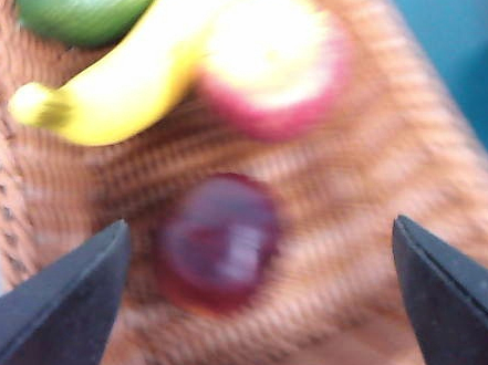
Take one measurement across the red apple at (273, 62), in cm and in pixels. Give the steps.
Actual size ≈ 6.6 cm
Endpoints: (215, 18), (330, 107)
Apparent size = √((330 − 215)² + (107 − 18)²) = 145 px
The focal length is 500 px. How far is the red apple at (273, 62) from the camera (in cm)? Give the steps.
Depth = focal length × actual size / apparent size = 500 × 6.6 / 145 = 22.8 cm
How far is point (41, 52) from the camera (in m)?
0.27
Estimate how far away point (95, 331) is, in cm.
10.3
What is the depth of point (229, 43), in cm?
22.3
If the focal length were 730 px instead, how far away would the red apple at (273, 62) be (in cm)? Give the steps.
Depth = focal length × actual size / apparent size = 730 × 6.6 / 145 = 33.2 cm
